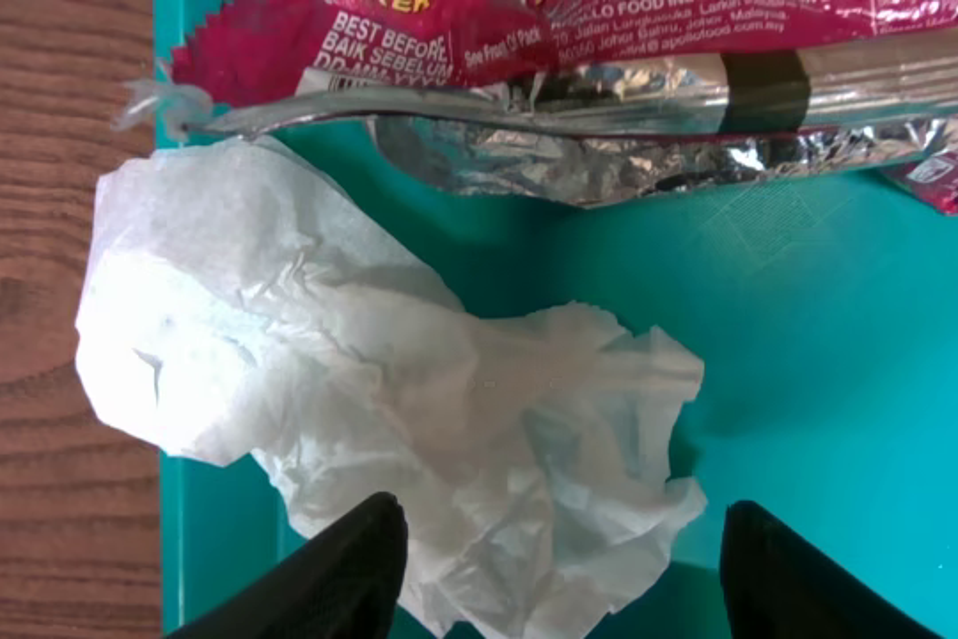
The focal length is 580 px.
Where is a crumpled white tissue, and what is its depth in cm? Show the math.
Location: (389, 409)
Opposite edges: (89, 257), (672, 542)
Span in pixels = √((672 - 89)² + (542 - 257)²) = 649 px
Real span ≈ 10.4 cm
Distance = focal length × real span / span in pixels = 580 × 10.4 / 649 = 9.3 cm
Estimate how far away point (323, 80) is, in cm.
7.4
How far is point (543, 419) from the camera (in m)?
0.094
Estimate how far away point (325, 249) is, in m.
0.087
